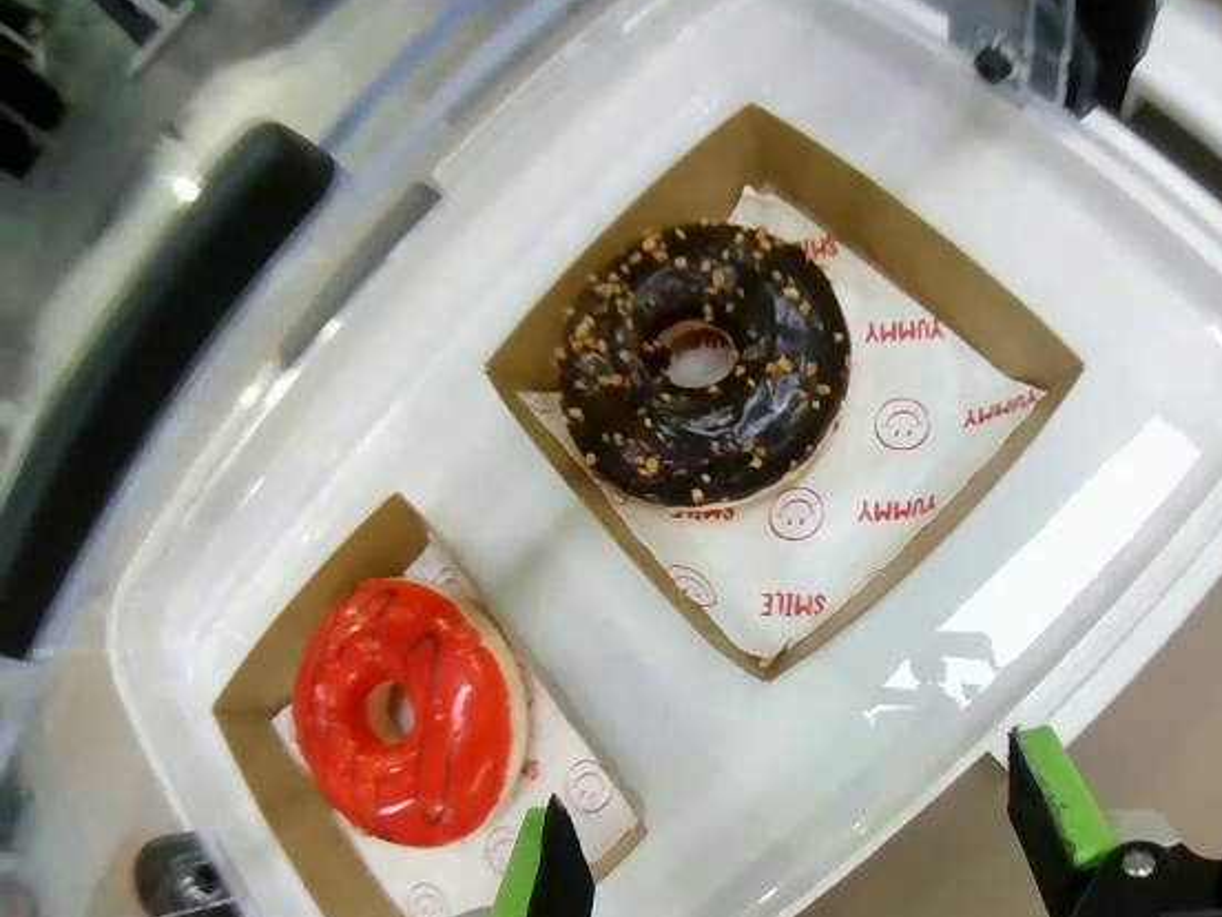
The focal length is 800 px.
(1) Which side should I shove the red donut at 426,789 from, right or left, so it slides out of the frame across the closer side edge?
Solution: Right.
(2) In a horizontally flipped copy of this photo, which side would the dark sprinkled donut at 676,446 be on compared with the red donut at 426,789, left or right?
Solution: Left.
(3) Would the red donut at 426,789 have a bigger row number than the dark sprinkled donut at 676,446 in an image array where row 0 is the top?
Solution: Yes.
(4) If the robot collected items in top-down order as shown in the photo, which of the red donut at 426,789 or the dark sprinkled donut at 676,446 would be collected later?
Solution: The red donut.
